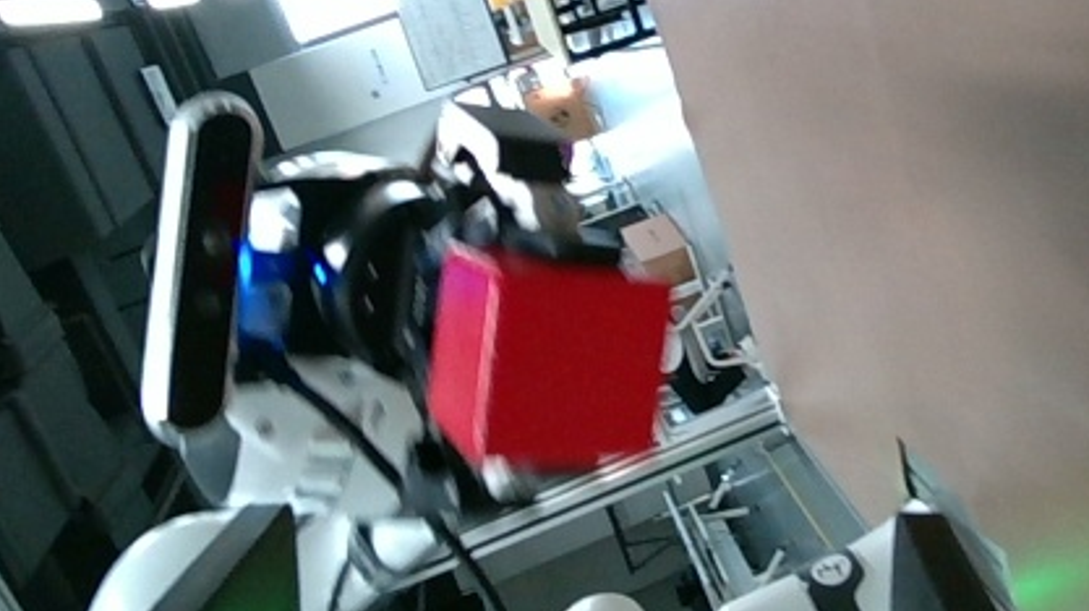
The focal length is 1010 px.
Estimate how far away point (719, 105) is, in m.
1.206
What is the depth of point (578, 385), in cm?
26.0
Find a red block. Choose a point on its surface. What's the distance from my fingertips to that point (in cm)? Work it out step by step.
Where the fingertips would meet: at (606, 533), depth: about 16.4 cm
Red block: at (547, 345), depth: about 25.6 cm
Ahead = object depth - fingertip depth = 25.6 - 16.4 = 9.2 cm
Right of the fingertips: about -2.1 cm
Down from the fingertips: about -1.4 cm
Straight-line distance = sqrt(ahead^2 + right^2 + down^2) = sqrt(9.2^2 + (-2.1)^2 + (-1.4)^2) = 9.5 cm
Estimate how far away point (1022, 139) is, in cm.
54.2
